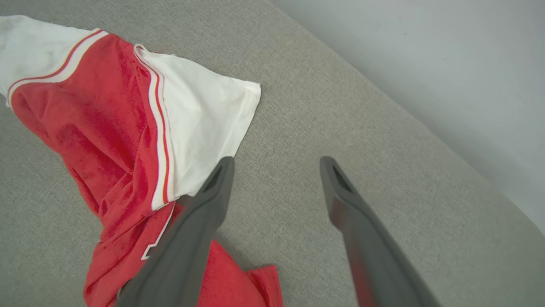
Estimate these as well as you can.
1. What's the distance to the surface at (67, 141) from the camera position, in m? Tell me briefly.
The distance from the camera to the surface at (67, 141) is 0.185 meters.
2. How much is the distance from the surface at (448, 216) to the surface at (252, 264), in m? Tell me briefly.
The real-world distance between the surface at (448, 216) and the surface at (252, 264) is approximately 0.240 meters.
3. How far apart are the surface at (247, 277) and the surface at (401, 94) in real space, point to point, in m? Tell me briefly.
A string stretched from the surface at (247, 277) to the surface at (401, 94) would measure 0.413 meters.
